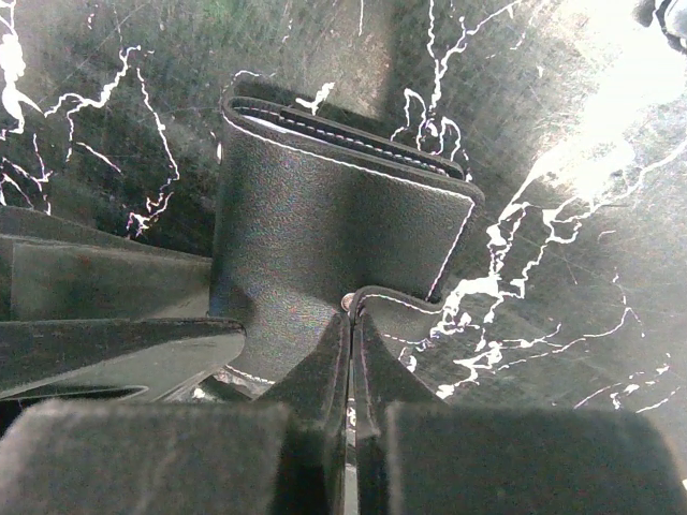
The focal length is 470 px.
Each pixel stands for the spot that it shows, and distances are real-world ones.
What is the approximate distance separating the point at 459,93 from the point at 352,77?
3.0 centimetres

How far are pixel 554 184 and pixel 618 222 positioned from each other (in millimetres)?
23

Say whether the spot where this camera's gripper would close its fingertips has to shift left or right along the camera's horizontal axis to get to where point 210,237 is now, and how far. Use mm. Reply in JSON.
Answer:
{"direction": "left", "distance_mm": 53}

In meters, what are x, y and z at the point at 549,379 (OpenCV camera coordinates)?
(0.080, 0.048, 0.178)

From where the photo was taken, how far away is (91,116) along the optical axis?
158 mm

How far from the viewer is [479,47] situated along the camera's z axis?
11.9 cm

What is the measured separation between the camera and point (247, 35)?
0.429 feet

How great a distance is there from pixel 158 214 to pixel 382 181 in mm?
91

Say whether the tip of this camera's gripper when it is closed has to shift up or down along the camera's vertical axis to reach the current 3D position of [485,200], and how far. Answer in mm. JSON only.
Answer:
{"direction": "up", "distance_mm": 38}

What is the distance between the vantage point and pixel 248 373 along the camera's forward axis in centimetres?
18.0

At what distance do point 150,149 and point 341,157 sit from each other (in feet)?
0.238

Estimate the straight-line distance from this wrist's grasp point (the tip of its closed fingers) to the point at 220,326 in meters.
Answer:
0.043

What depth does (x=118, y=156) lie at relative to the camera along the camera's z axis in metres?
0.164

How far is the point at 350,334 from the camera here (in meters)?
0.125

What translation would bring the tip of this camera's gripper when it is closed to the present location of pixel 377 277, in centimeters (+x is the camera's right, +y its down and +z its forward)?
(0.8, -1.4, 0.1)

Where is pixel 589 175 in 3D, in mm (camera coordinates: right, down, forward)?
(70, -23, 130)

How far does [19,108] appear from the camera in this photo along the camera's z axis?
163 millimetres

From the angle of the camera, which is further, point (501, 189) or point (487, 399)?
point (487, 399)

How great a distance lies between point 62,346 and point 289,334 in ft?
0.228

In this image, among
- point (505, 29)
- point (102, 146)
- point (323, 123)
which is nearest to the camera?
point (505, 29)

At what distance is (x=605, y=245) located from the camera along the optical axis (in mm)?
141

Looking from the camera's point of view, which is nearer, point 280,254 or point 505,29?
point 505,29

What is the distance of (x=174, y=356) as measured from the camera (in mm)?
143

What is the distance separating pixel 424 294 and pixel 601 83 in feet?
0.257

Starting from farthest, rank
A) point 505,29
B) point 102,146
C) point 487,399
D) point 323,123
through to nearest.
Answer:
point 487,399, point 102,146, point 323,123, point 505,29

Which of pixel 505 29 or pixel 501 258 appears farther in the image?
pixel 501 258

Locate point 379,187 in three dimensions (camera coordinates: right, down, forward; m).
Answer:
(0.010, -0.020, 0.133)
